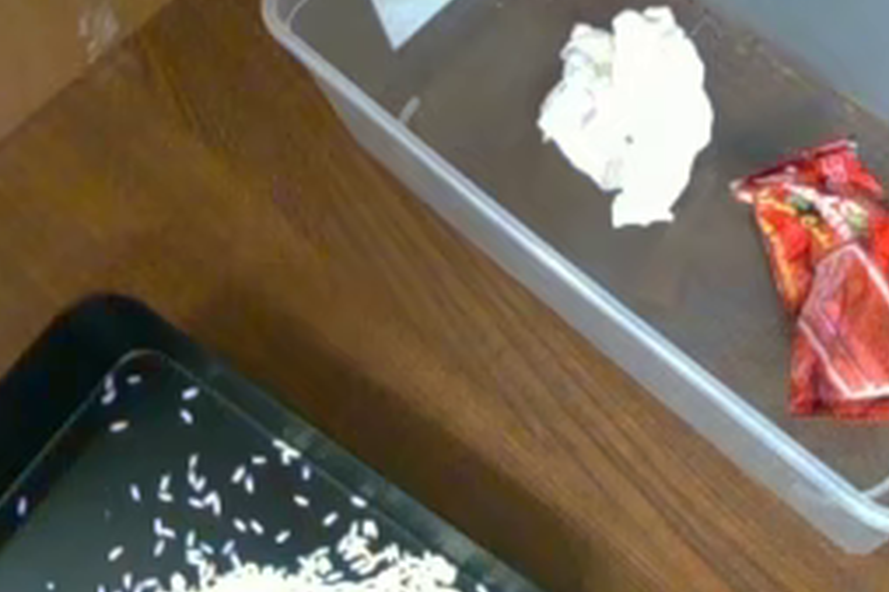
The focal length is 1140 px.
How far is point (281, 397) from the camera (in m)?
0.475
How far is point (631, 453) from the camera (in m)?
0.447
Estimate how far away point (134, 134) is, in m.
0.541
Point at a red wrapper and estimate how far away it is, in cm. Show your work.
Pixel: (838, 236)
Edges: (808, 152), (877, 420)
Size in pixels = sqrt((877 - 808)^2 + (420 - 152)^2) = 277 px
True size: about 11.1 cm
Distance from the camera = focal length * true size / size in pixels = 1140 * 11.1 / 277 = 45.7 cm
